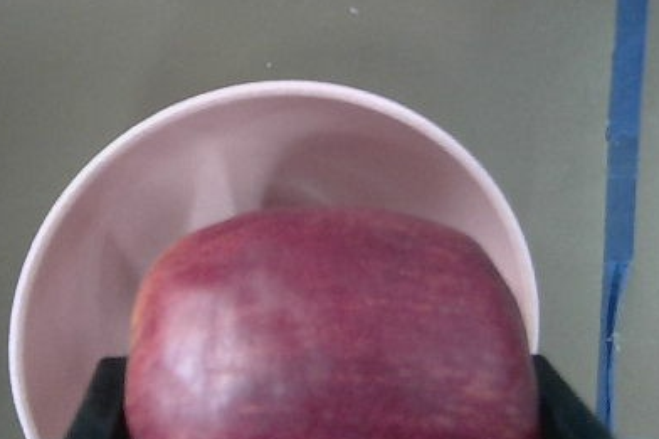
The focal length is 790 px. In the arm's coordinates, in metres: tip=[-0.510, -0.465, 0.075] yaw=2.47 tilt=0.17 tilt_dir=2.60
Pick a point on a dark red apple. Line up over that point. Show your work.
Dark red apple: at (333, 394)
Spot straight below the gripper: (320, 396)
Offset right in the picture ≈ -0.008 m
Offset up in the picture ≈ 0.021 m
Picture right, in the arm's axes = (cos(yaw), sin(yaw)) = (cos(2.47), sin(2.47)) = (-0.783, 0.622)
Picture up, in the arm's axes = (-sin(yaw), cos(yaw)) = (-0.622, -0.783)
Move = offset right × picture right + offset up × picture up = -0.008 × (-0.783, 0.622) + 0.021 × (-0.622, -0.783) = (-0.007, -0.021) m
Target = tip + move = (-0.510, -0.465) + (-0.007, -0.021) = (-0.517, -0.486) m
Distance to move = √((-0.007)² + (-0.021)²) = 0.022 m
Lined up to begin with (within 0.02 m)? 0.022 ≥ 0.02, so no
